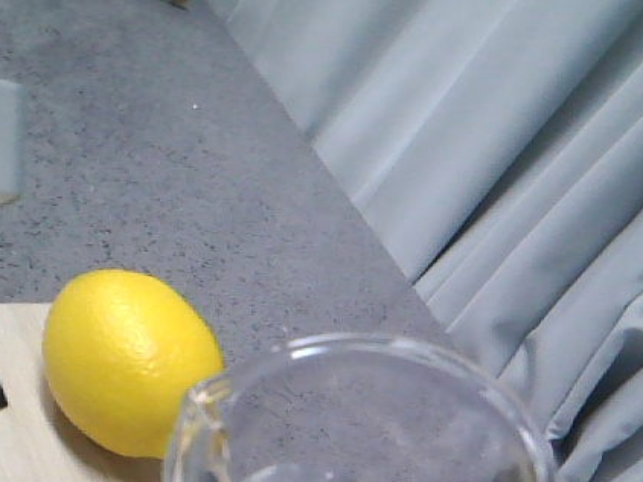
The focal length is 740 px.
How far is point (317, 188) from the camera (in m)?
0.683
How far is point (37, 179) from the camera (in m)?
0.442
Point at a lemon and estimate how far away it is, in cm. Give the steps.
Location: (127, 345)
Endpoints: (77, 425), (169, 287)
Span in the image = √((169 − 77)² + (425 − 287)²) = 166 px
Physical span ≈ 6.6 cm
Distance = focal length × physical span / span in the image = 740 × 6.6 / 166 = 29.4 cm
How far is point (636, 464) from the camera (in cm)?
55.2
